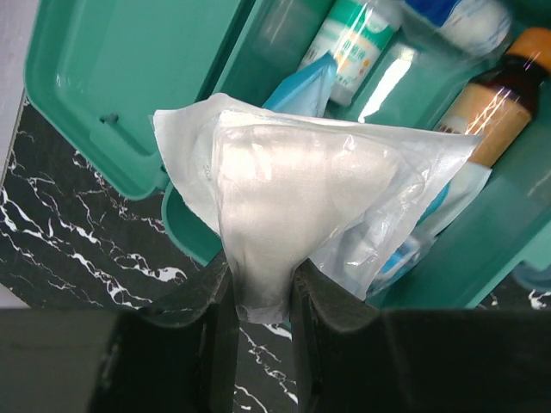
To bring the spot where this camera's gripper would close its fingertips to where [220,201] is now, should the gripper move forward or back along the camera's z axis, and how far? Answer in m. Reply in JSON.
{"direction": "back", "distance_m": 0.033}

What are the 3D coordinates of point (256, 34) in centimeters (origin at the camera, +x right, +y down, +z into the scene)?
(-0.6, -8.4, 16.2)

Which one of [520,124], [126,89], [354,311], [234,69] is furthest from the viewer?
[126,89]

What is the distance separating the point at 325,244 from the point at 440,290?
87 mm

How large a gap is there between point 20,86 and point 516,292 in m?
0.506

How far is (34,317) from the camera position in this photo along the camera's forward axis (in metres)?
0.034

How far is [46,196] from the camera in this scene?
382 millimetres

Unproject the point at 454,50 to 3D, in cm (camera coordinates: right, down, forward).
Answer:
(12.0, -10.2, 21.6)

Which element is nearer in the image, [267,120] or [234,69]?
[267,120]

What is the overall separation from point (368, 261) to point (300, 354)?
0.054 m

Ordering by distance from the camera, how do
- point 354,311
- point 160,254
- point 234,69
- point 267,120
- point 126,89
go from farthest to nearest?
1. point 160,254
2. point 126,89
3. point 234,69
4. point 267,120
5. point 354,311

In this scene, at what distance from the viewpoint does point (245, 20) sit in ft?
0.522

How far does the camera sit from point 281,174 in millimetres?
112

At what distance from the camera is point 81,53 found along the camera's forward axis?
25.2cm

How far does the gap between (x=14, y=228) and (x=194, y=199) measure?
399 millimetres

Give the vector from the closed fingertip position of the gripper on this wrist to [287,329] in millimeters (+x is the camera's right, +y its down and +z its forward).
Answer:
(19, 97, 177)

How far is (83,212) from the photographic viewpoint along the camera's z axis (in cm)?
37.0

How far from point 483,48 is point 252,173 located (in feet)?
0.604

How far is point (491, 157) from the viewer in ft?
0.672

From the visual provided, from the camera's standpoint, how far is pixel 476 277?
0.155m

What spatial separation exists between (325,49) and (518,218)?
147mm

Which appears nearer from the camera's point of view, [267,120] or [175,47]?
[267,120]

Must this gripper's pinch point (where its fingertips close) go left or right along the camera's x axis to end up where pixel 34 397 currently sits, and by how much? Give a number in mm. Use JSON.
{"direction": "left", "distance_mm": 18}

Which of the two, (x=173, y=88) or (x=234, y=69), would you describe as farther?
(x=173, y=88)

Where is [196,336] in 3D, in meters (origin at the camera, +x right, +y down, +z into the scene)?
(-0.013, 0.024, 0.062)

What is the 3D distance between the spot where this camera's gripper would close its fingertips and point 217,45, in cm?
10.3

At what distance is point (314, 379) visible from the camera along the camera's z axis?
65 millimetres
